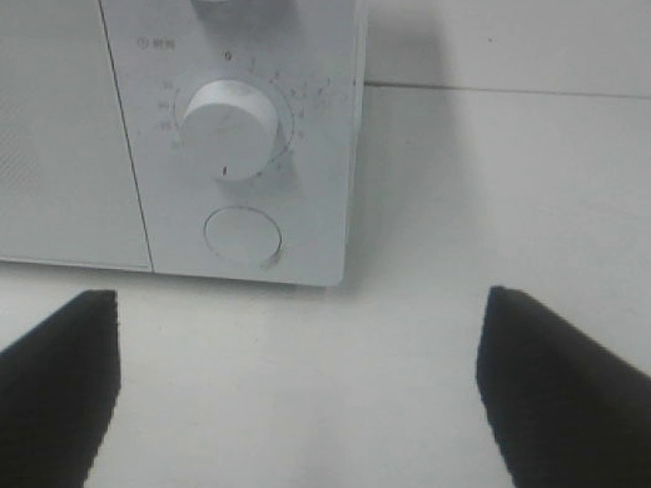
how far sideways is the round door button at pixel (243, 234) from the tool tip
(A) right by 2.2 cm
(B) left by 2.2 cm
B
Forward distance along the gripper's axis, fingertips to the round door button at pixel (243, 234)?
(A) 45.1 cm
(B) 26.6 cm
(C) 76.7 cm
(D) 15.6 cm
D
